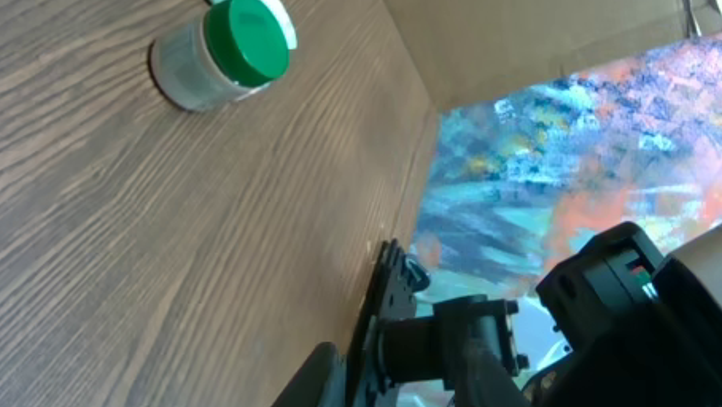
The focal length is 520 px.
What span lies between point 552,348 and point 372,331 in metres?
0.18

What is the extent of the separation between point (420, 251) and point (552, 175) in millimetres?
363

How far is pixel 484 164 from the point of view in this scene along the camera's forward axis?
39.51 inches

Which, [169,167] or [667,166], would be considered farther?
[667,166]

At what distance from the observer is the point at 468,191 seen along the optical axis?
105.6 cm

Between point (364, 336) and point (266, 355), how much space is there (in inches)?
5.10

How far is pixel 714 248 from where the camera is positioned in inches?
3.30

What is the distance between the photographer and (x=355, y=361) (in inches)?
20.16

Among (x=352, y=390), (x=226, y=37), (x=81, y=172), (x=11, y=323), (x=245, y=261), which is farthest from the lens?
(x=352, y=390)

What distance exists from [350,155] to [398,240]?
124 millimetres

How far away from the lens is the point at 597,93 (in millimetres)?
855

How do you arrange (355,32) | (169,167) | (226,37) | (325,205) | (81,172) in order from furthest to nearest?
(355,32) → (325,205) → (169,167) → (226,37) → (81,172)

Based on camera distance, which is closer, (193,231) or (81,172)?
(81,172)

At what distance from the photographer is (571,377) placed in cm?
13.5

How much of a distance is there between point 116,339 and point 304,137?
0.29 metres

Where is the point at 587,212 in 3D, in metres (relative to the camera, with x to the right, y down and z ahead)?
(0.453, 0.018, 1.005)

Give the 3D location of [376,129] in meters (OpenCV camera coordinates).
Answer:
(0.022, -0.102, 0.709)

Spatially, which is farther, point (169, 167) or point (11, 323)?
point (169, 167)

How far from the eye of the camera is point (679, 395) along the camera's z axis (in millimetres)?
127

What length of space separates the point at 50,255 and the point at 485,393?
301 millimetres

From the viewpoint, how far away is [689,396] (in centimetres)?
12.6

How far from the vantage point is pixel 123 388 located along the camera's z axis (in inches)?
12.68

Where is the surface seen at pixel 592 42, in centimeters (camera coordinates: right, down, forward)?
(37.2, -25.9, 79.6)
